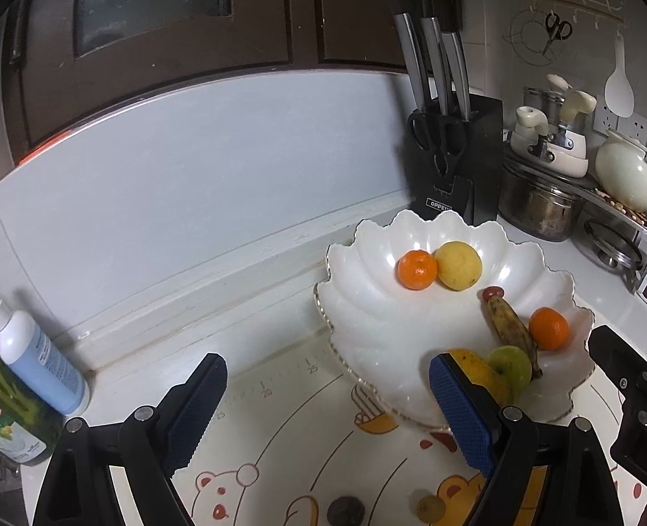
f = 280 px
- The point at 171,102 to the point at 381,504, how far in cm? No need to be exact.
- About 38 cm.
- Judging by depth only, is the point at 283,499 nearer to the viewer than the point at 171,102?
- Yes.
- Would you say the point at 383,274 or the point at 167,267 is farther from the camera?
- The point at 383,274.
- depth from camera for the point at 107,149
(Unit: cm) No need to be exact.
- About 18 cm.
- Say whether the point at 381,504 sits closer to the lens than the point at 480,110 does.
- Yes.
